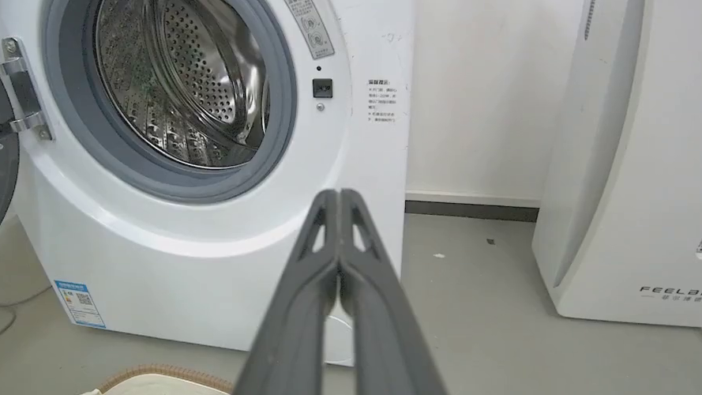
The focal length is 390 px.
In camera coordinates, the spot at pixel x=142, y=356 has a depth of 67.9 centimeters.
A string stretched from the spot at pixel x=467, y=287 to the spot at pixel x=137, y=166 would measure 66.3 centimeters.
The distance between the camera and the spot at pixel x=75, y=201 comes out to 55.4 centimeters.
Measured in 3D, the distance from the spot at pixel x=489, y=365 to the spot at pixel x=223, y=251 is 48.0 centimeters.
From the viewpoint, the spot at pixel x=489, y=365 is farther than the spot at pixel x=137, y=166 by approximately 13.5 centimeters.
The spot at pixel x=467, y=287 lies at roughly 83.2 centimeters from the camera.
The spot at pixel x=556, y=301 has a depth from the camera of 74.7 centimeters.
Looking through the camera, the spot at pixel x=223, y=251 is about 55.7 centimeters away.
